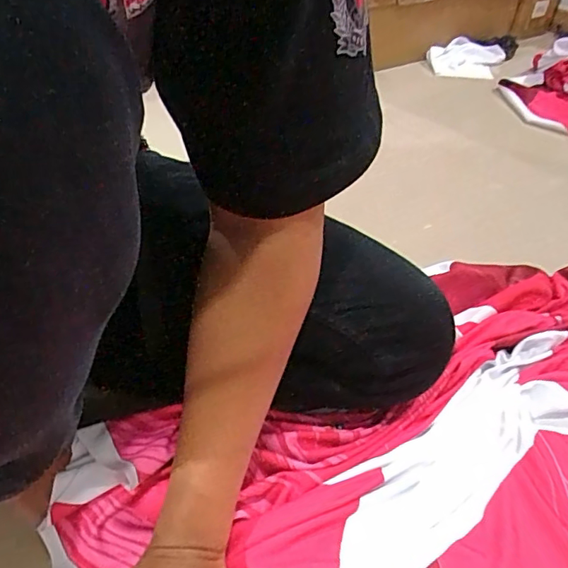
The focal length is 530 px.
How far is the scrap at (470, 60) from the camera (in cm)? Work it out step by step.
Edge pixels: (426, 54), (505, 59)
Actual size ≈ 18.5 cm
Size in pixels = √((505 − 426)² + (59 − 54)²) = 79 px
Depth = focal length × actual size / size in pixels = 530 × 18.5 / 79 = 124.1 cm
